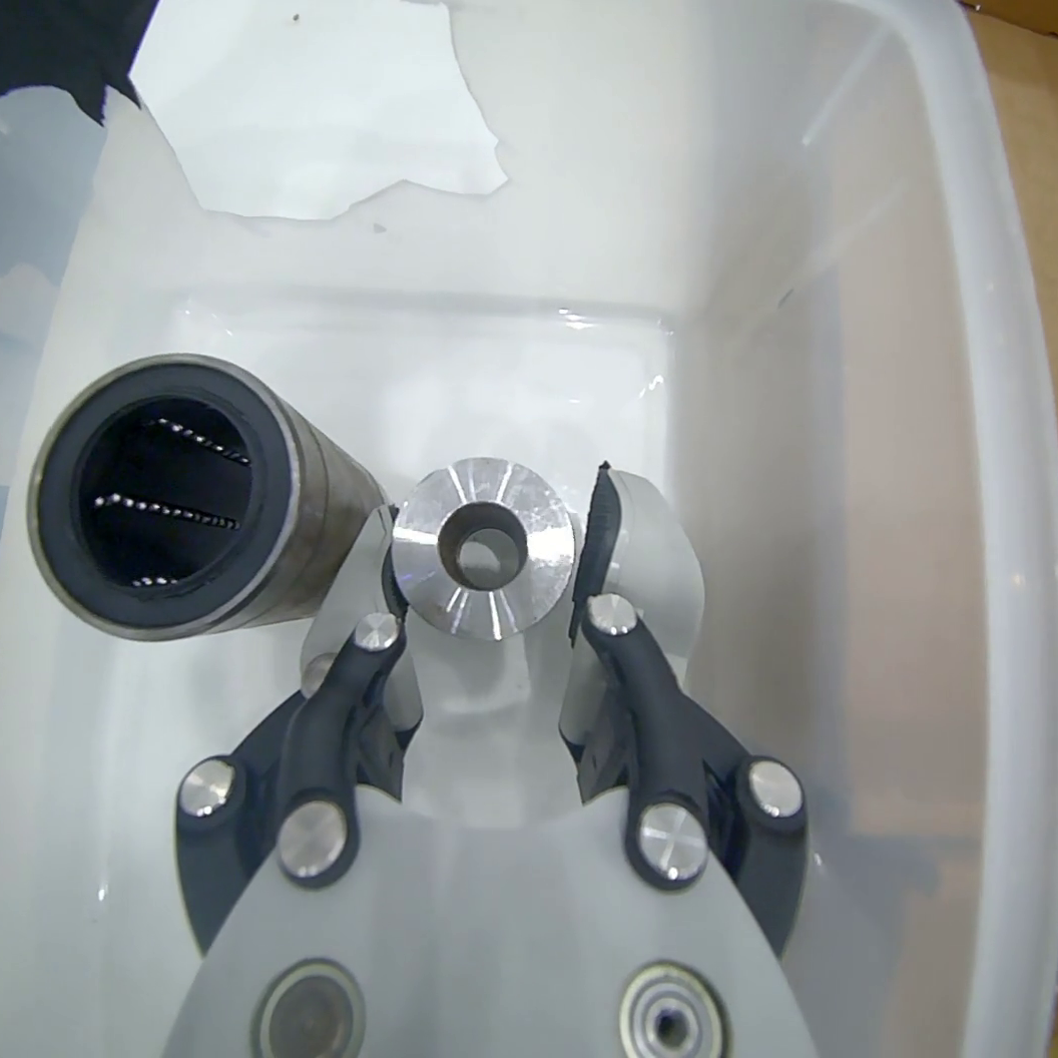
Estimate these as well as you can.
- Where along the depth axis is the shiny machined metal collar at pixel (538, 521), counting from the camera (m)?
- The shiny machined metal collar at pixel (538, 521) sits about 0.102 m away.
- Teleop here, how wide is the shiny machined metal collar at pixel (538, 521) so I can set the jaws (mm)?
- Somewhere near 39 mm.
